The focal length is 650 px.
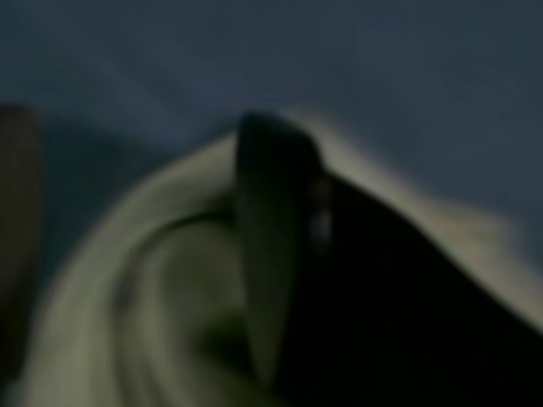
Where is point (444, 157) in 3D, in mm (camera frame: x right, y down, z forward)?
(61, -17, 256)

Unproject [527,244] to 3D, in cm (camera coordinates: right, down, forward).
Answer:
(8.4, 1.4, 24.5)

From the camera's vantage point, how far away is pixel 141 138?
0.27 metres

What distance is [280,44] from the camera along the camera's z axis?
277mm

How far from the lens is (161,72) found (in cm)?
27.9

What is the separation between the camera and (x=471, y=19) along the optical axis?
0.27m

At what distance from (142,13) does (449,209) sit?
15.4 cm

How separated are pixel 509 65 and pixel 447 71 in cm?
2.1

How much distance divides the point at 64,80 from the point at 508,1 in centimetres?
18.5

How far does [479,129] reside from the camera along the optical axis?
0.26m

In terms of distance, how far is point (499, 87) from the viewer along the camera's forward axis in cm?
26.2

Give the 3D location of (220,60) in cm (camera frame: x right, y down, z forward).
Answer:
(-2.3, -6.1, 27.8)

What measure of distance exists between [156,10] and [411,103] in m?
0.12

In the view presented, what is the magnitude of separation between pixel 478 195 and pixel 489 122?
0.03 metres

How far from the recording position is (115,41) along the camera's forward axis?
0.938 feet

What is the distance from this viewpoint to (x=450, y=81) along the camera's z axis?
265 mm

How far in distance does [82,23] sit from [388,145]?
14.8cm

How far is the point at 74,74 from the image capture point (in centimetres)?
28.2
